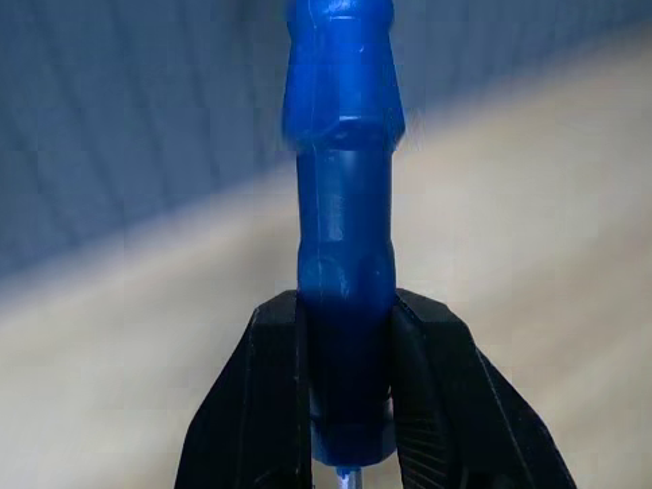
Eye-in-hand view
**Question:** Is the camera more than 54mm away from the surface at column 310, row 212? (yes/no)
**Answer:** Yes

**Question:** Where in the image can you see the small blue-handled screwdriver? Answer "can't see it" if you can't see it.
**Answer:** column 340, row 206

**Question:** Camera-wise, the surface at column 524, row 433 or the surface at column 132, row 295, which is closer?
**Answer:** surface at column 524, row 433

